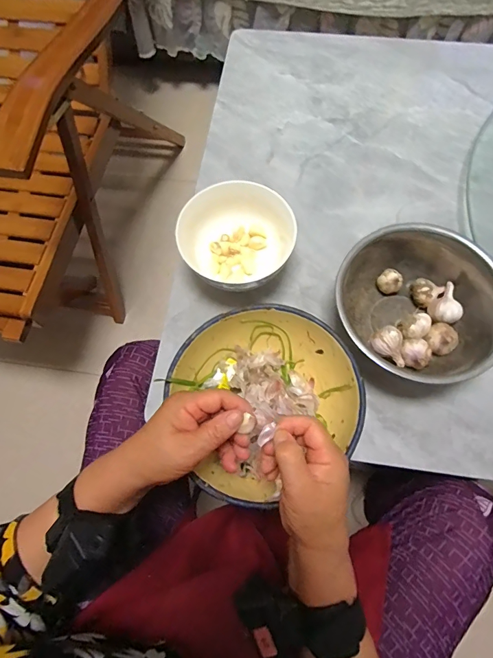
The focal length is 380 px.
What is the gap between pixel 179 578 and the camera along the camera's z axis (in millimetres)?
420

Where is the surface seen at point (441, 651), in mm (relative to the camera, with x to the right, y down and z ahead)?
(191, 316, 376)

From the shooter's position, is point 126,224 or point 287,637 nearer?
point 287,637

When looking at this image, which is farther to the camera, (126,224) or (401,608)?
(126,224)

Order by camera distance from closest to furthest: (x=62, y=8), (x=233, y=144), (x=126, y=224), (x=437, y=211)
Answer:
1. (x=437, y=211)
2. (x=233, y=144)
3. (x=62, y=8)
4. (x=126, y=224)

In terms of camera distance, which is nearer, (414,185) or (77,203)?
(414,185)

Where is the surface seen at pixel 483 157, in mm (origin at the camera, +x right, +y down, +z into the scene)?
(350, -253, 567)

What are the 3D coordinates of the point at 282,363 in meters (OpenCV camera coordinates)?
(0.041, 0.040, 0.440)

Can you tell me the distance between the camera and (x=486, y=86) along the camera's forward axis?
2.015 ft

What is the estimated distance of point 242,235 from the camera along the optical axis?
517 millimetres

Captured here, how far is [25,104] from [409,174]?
0.551 meters

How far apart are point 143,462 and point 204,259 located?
10.71 inches

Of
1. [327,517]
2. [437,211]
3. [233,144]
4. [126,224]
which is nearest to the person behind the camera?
[327,517]

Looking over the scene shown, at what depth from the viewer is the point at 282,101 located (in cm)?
62.7

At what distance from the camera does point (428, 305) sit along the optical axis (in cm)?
46.8

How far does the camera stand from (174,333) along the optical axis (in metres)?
0.500

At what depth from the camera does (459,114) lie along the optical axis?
1.963ft

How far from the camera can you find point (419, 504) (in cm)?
43.6

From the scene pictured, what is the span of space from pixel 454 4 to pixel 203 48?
67.7 centimetres

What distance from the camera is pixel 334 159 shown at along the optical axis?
57.8 cm

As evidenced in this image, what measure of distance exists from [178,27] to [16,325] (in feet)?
3.270

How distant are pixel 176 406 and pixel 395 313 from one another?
0.317m

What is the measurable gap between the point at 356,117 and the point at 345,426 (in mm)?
490
